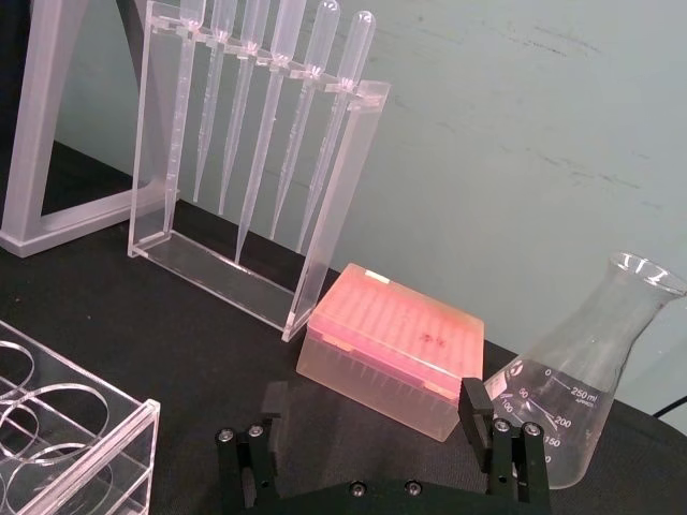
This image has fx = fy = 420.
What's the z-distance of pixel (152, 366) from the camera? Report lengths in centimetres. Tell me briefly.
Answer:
26.3 centimeters, roughly.
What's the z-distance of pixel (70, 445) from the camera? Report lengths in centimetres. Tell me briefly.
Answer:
20.5 centimeters, roughly.
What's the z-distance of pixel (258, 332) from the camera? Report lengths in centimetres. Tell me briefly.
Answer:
31.6 centimeters, roughly.
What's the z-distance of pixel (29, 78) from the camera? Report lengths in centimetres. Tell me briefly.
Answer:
27.1 centimeters, roughly.
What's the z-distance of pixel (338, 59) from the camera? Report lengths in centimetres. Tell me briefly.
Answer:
63.6 centimeters, roughly.
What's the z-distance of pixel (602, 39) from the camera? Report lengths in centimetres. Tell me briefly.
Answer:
51.7 centimeters, roughly.
